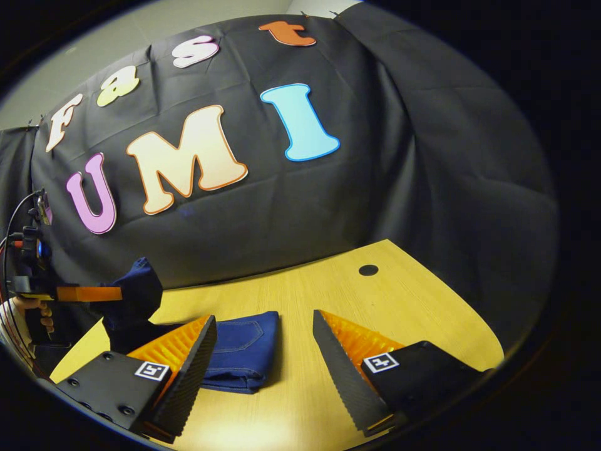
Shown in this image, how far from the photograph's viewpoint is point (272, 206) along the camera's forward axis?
570 millimetres

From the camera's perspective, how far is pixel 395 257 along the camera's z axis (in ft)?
1.791

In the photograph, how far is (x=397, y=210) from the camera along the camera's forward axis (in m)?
0.648

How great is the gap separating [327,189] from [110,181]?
0.737 meters

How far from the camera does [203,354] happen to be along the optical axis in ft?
0.293

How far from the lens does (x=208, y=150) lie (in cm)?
49.8

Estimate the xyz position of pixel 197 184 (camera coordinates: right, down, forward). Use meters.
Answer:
(-0.294, -0.140, 0.514)

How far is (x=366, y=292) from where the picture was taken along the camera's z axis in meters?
0.439

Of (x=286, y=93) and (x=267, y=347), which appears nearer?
(x=267, y=347)

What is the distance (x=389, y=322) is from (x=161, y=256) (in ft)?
2.308

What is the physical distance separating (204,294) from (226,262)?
0.498 ft

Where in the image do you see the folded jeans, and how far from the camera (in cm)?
(241, 351), 28.2 cm

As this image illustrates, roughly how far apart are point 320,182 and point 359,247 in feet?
0.942

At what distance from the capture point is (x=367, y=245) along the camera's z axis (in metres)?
0.667

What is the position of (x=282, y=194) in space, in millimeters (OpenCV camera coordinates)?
(-51, -101, 564)

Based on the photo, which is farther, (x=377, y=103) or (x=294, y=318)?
(x=377, y=103)

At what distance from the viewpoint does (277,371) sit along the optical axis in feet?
0.867
